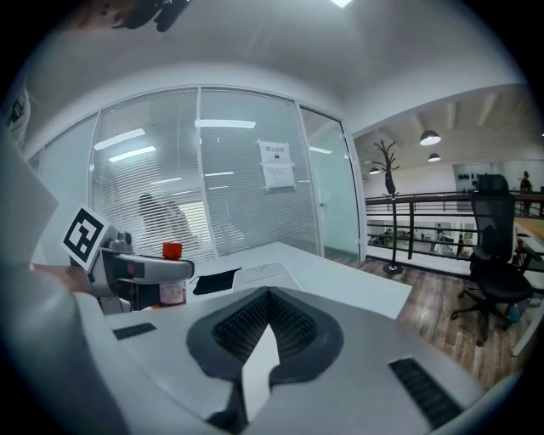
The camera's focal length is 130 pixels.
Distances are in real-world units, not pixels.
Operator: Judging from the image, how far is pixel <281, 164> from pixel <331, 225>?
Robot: 95.1 centimetres.
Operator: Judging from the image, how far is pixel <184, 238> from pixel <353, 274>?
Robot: 105.7 centimetres.
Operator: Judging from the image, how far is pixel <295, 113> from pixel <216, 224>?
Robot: 147.1 centimetres.
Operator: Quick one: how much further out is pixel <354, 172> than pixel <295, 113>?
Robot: 46.7 centimetres.
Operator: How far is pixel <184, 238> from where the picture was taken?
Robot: 84.5 centimetres.
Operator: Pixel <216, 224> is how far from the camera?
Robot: 94.3 centimetres.
